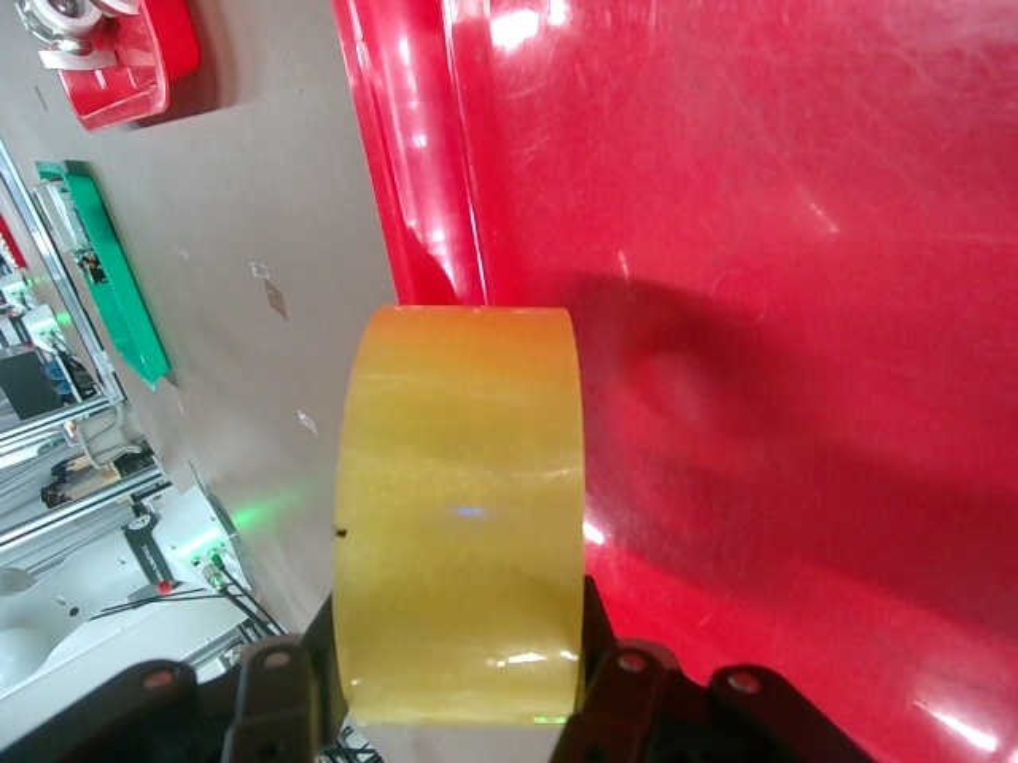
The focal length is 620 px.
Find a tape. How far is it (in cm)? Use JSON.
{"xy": [460, 525], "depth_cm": 11.5}
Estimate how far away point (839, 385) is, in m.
0.16
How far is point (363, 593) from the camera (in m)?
0.12
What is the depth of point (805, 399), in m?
0.16
